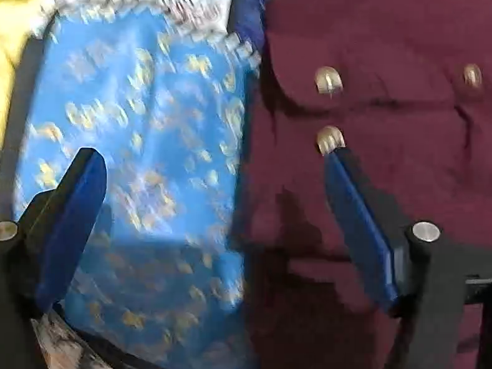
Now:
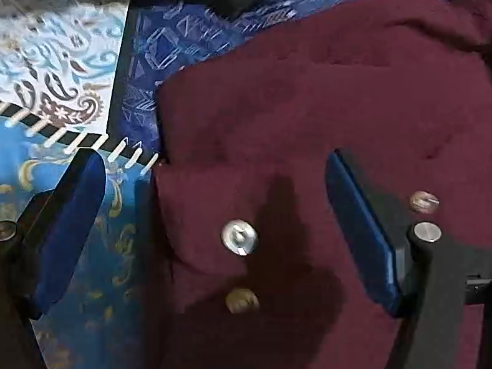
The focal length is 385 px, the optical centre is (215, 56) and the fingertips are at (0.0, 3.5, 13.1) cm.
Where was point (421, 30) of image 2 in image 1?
out of view
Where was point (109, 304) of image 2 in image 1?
[214, 167]
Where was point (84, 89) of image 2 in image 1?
[207, 2]
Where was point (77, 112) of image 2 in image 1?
[203, 15]
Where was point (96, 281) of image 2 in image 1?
[208, 143]
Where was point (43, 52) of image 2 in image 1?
out of view
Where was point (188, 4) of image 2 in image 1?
out of view
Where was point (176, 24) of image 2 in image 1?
out of view
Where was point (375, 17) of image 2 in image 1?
out of view
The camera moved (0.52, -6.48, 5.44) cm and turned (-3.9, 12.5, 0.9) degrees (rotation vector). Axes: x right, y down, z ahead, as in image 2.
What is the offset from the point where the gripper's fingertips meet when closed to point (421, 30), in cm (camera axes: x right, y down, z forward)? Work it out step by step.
In image 1: out of view, so can't triangulate
Estimated depth ≈ 21.0 cm
Right of the camera ≈ 12.5 cm
Down from the camera ≈ -1.6 cm
Offset = (right, down, depth) − fingertips = (12.5, -1.6, 21.0) − (0.0, 3.5, 13.1) = (12.5, -5.1, 7.9) cm
Between the fingers? no
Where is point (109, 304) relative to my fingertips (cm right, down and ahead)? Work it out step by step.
In image 1: (214, 167)
Lens distortion: too large to triangulate
Estimated depth ≈ 13.8 cm
Right of the camera ≈ -4.7 cm
Down from the camera ≈ 10.8 cm
Offset = (right, down, depth) − fingertips = (-4.7, 10.8, 13.8) − (0.0, 3.5, 13.1) = (-4.7, 7.3, 0.7) cm
Between the fingers? no
